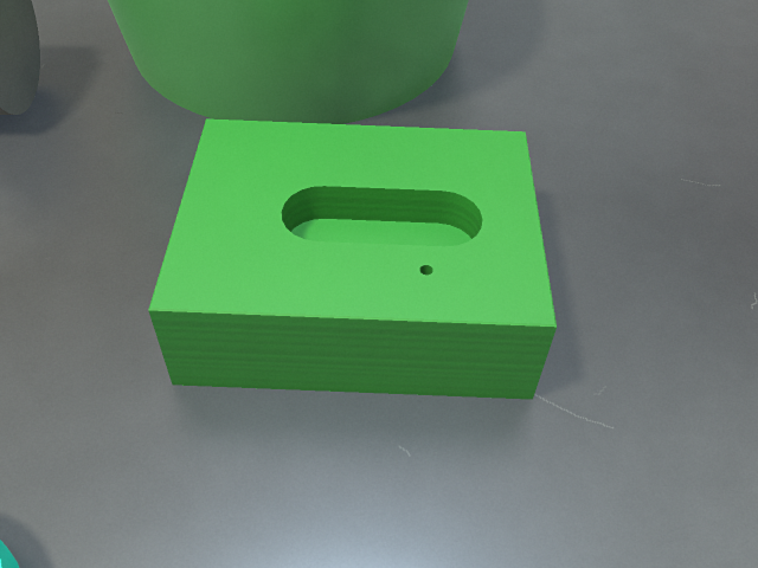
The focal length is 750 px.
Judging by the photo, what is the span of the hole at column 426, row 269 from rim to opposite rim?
Roughly 0.4 cm
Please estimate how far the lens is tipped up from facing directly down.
Roughly 41 deg
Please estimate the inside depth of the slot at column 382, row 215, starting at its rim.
Roughly 1.5 cm
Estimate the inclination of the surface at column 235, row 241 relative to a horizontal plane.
Roughly 0 deg
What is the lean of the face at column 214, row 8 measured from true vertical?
Roughly 7 deg
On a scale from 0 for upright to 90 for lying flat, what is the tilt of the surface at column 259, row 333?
Roughly 0 deg
